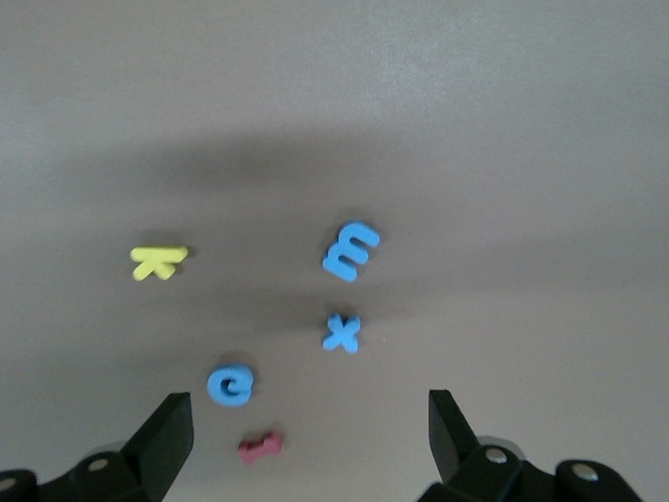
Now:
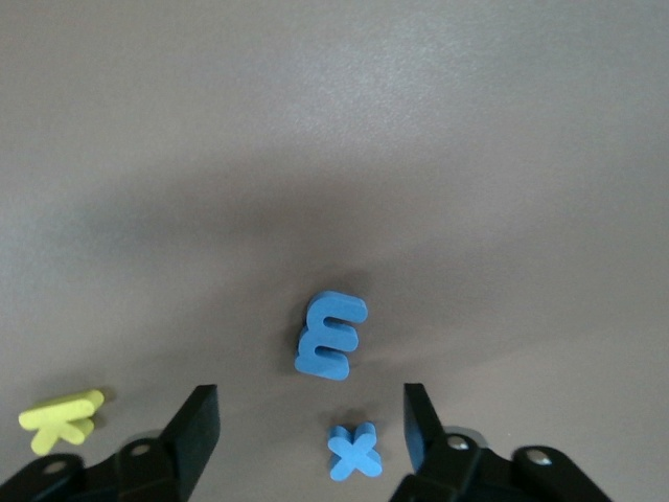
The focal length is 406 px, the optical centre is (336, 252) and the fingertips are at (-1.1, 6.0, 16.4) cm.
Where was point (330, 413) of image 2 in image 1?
[334, 302]
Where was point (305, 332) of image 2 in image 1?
[335, 243]
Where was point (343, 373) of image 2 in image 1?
[351, 277]
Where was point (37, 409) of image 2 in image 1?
[145, 248]
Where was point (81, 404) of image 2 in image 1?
[175, 252]
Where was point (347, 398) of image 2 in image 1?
[348, 296]
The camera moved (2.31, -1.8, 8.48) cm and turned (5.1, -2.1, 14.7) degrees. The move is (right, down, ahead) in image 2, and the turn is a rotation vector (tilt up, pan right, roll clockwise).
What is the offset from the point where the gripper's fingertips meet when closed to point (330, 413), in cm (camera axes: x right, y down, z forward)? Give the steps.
Same point in image 1: (334, 302)
Lens distortion: small
Without the rotation = (334, 302) rotated by (-5.1, 2.1, -14.7) degrees = (366, 336)
Shift in y = 336 - 413 = -77 px
Pixels from centre = 336 - 252 = 84 px
Depth = (focal length * move down - pixels from centre * move ahead) / shift = (406 * (-1.8) - 84 * 8.48) / (-77) = (-730.8 - 712.32) / (-77) = -1443.12 / (-77) = 18.7 cm
Right of the camera = (x - centre x) * depth / focal length = (330 - 336) * 18.7 / 406 = -0.3 cm
Down from the camera = (y - centre y) * depth / focal length = (413 - 252) * 18.7 / 406 = 7.4 cm
Offset = (right, down, depth) - fingertips = (-0.3, 7.4, 18.7) - (-1.1, 6.0, 16.4) = (0.8, 1.4, 2.3) cm
Would closing now pinch that exact spot? no
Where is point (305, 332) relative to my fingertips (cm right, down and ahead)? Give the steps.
Same point in image 1: (335, 243)
Lens distortion: small
Without the rotation = (335, 243) rotated by (-5.1, 2.1, -14.7) degrees = (352, 277)
Shift in y = 277 - 332 = -55 px
Pixels from centre = 277 - 252 = 25 px
Depth = (focal length * move down - pixels from centre * move ahead) / shift = (406 * (-1.8) - 25 * 8.48) / (-55) = (-730.8 - 212) / (-55) = -942.8 / (-55) = 17.1 cm
Right of the camera = (x - centre x) * depth / focal length = (305 - 336) * 17.1 / 406 = -1.3 cm
Down from the camera = (y - centre y) * depth / focal length = (332 - 252) * 17.1 / 406 = 3.4 cm
Offset = (right, down, depth) - fingertips = (-1.3, 3.4, 17.1) - (-1.1, 6.0, 16.4) = (-0.2, -2.6, 0.7) cm
Would closing now pinch that exact spot? no
